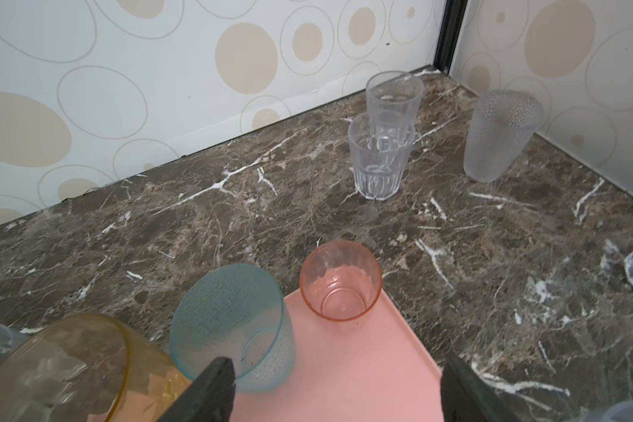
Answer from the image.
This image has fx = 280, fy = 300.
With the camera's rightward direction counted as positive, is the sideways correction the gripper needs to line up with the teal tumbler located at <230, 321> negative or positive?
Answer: negative
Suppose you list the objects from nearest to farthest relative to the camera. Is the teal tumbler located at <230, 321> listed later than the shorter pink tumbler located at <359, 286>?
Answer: no
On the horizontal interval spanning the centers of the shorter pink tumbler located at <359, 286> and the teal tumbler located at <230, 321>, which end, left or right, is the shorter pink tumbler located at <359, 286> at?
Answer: right
